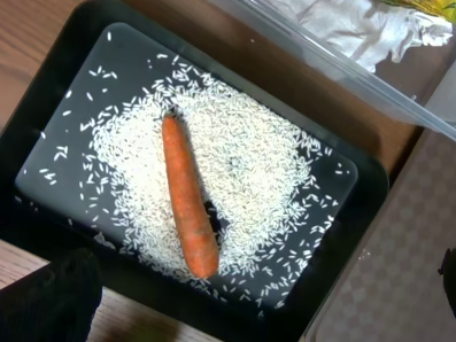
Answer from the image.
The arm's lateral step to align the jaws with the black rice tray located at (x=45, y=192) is 178 millimetres left.
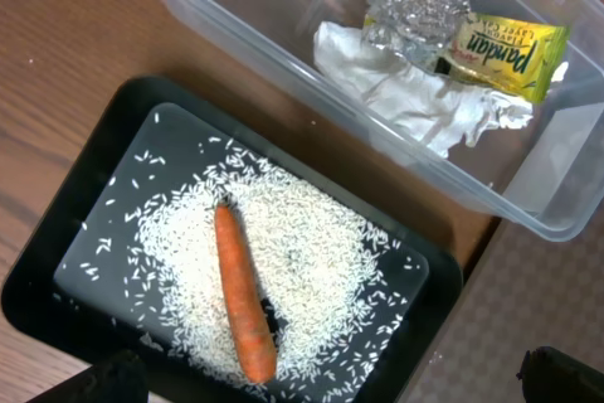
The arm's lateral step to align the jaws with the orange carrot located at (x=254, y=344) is 54 millimetres left.
